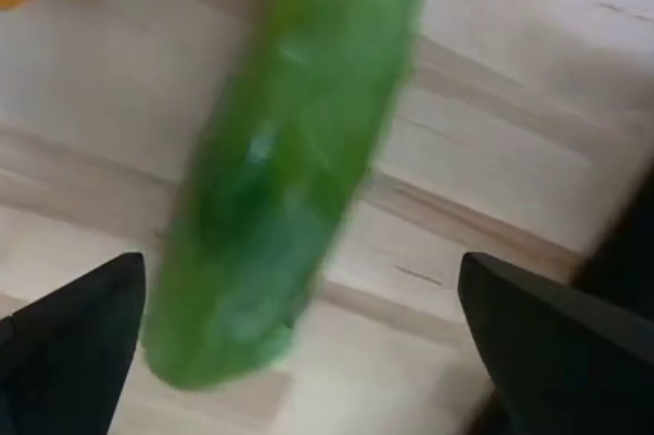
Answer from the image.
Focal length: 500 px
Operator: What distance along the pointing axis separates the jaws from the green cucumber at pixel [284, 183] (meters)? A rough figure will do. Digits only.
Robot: 0.02
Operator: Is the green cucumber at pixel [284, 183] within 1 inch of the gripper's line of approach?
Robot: Yes.
